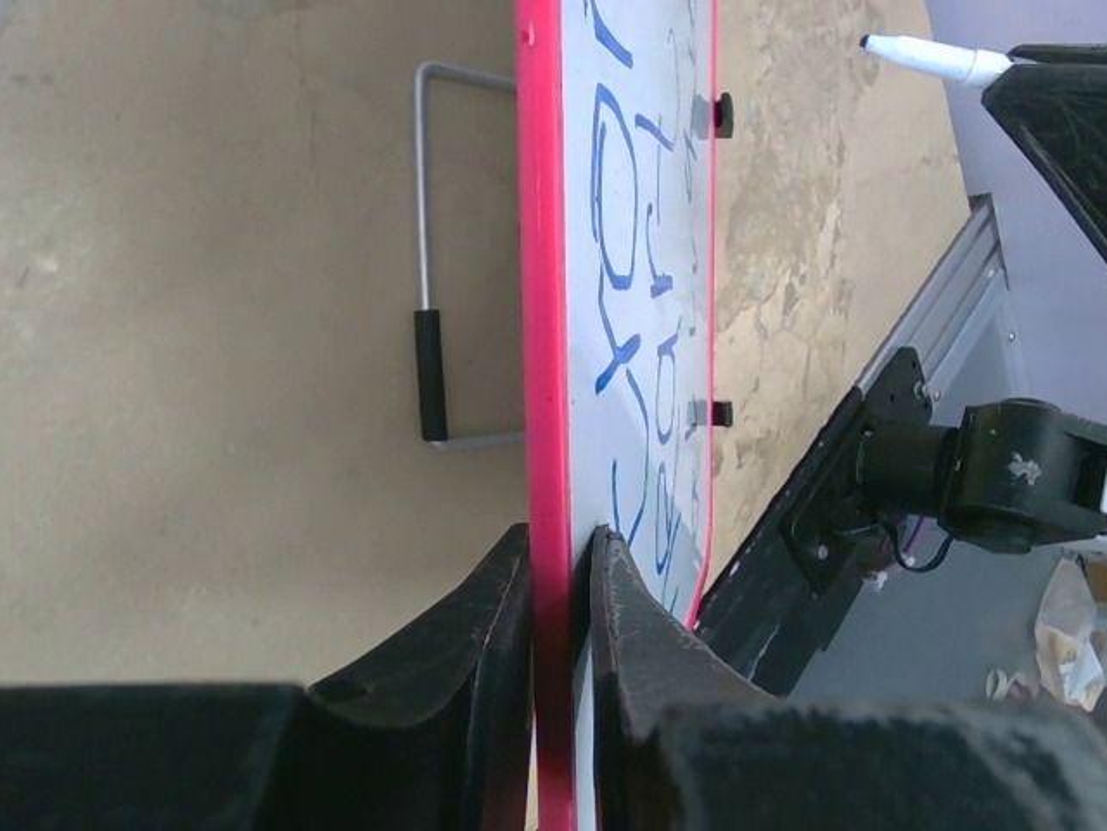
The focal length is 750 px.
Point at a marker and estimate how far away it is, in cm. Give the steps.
Position in the image: (933, 59)
Opposite edges: (860, 46), (1002, 73)
Size in the image = √((1002 - 860)² + (73 - 46)²) = 145 px
True size ≈ 3.9 cm
Depth = focal length · true size / size in the image = 750 · 3.9 / 145 = 20.2 cm
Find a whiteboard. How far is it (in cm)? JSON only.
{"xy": [630, 260], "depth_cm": 16.4}
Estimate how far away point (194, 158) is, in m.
0.238
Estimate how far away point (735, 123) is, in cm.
42.0
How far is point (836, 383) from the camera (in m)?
0.517
